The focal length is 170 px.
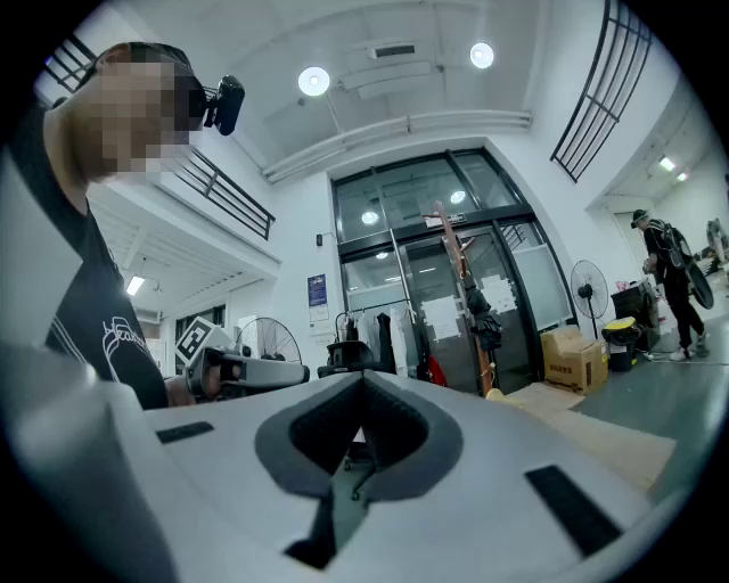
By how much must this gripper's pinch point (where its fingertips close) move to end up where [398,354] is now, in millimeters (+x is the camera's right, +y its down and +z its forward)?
(338, 594, 1517)

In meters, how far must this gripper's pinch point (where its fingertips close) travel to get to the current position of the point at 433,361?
1.834

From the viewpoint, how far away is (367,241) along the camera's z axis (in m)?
2.606

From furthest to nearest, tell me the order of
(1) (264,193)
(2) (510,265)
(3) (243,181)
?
(1) (264,193) > (3) (243,181) > (2) (510,265)

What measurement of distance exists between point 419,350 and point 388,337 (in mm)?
499

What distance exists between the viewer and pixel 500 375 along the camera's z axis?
5.799ft

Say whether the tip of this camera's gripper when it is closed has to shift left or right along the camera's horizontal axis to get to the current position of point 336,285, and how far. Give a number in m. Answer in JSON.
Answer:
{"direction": "left", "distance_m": 0.377}

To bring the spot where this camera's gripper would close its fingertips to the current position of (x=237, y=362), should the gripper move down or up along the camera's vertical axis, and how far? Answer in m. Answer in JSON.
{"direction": "down", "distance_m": 0.031}

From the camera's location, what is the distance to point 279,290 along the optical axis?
252.7 centimetres

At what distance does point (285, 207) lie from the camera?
299.1 centimetres

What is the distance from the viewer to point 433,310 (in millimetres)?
2202

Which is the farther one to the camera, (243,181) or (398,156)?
(398,156)

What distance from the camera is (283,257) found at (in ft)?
8.761

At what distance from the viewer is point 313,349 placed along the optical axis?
2.155 m

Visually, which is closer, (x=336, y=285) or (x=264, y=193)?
(x=336, y=285)

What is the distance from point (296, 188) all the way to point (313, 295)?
2.347 m

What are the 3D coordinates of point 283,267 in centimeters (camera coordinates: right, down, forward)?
(-132.0, -36.2, 262.5)

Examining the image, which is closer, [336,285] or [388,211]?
[336,285]

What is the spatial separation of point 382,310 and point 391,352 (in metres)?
0.669

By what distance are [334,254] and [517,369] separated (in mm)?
3059

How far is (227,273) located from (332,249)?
2135 millimetres

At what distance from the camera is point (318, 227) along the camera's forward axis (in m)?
2.639

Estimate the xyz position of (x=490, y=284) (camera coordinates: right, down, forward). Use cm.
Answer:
(174.6, -7.3, 208.2)

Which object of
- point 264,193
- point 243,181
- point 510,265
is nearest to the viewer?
point 510,265

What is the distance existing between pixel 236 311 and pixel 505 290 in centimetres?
437.2

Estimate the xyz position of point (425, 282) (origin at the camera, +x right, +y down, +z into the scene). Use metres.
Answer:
(0.851, -0.090, 2.329)

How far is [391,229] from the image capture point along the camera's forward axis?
255.9 cm
